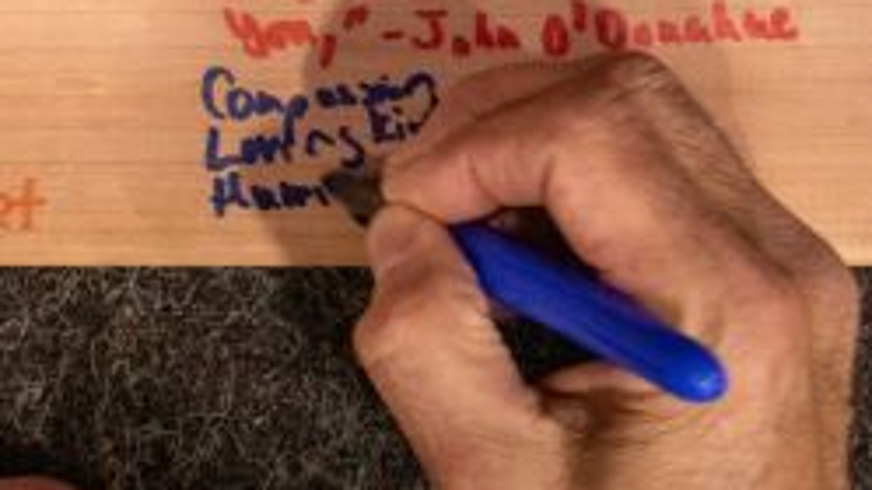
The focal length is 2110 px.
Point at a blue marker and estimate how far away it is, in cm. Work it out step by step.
Location: (565, 302)
Opposite edges: (330, 173), (726, 386)
Size in pixels = sqrt((726 - 330)^2 + (386 - 173)^2) = 450 px
True size ≈ 12.3 cm
Depth = focal length * true size / size in pixels = 2110 * 12.3 / 450 = 57.7 cm
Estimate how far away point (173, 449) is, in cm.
74.7
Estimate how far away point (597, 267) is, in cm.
59.6
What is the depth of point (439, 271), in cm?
59.9
